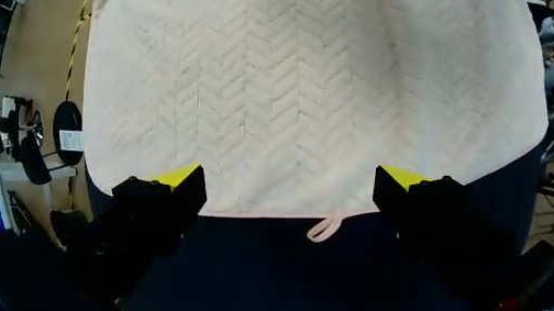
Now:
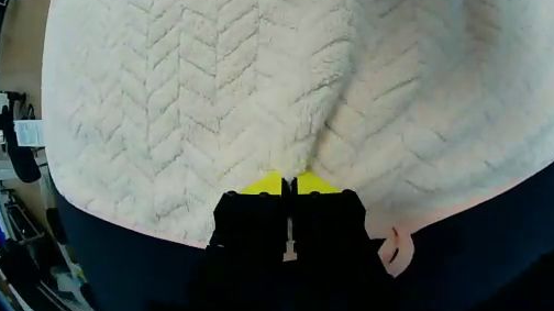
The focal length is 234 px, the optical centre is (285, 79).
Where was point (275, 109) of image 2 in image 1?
[251, 133]
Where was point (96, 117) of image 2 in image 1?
[137, 132]
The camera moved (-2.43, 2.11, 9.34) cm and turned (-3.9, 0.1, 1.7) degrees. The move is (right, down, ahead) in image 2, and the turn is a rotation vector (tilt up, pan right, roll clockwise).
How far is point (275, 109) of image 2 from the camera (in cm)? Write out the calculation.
Same point in image 1: (251, 133)
Lens distortion: small
With the camera's turn undone = (251, 133) rotated by (3.9, -0.1, -1.7) degrees = (252, 117)
Shift in x = 252 − 275 = -23 px
Pixels from centre = 252 − 285 = -33 px
Depth = (focal length × move right − pixels from centre × move ahead) ÷ shift = (234 × (-2.43) − (-33) × 9.34) ÷ (-23) = (-568.62 − (-308.22)) ÷ (-23) = -260.4 ÷ (-23) = 11.3 cm
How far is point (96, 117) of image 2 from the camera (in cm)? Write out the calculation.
Same point in image 1: (137, 132)
Lens distortion: too large to triangulate
Depth ≈ 12.9 cm
